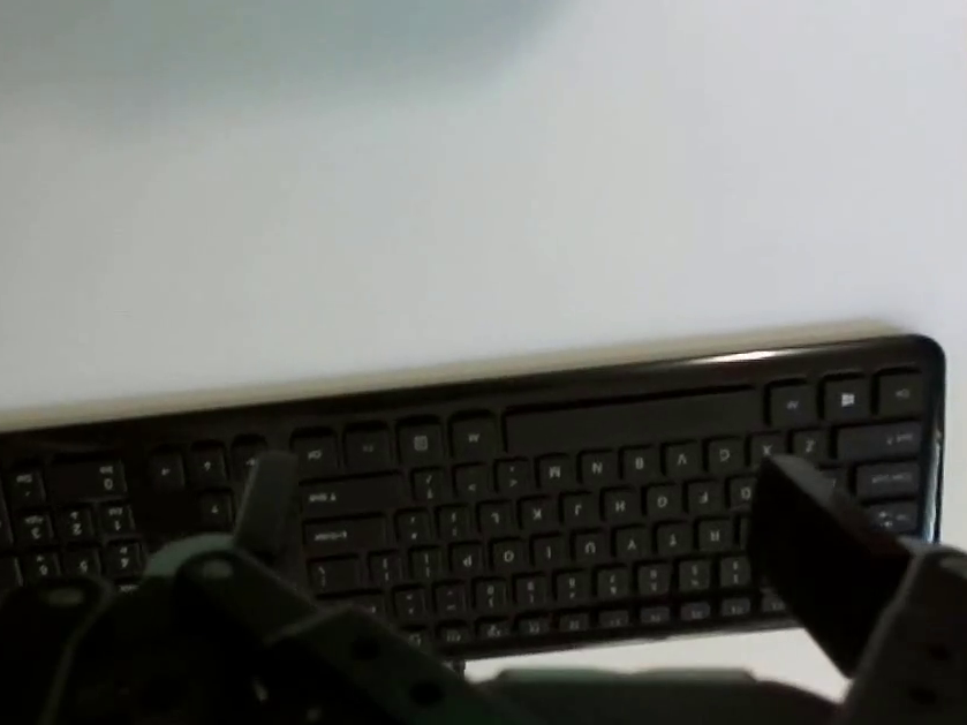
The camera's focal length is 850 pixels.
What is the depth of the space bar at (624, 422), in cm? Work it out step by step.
Physical size ≈ 11.2 cm
Endpoints: (507, 435), (761, 409)
Size in pixels = √((761 - 507)² + (435 - 409)²) = 255 px
Depth = focal length · physical size / size in pixels = 850 · 11.2 / 255 = 37.3 cm
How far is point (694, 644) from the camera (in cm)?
42.9
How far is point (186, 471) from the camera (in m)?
0.38
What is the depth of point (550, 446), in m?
0.38
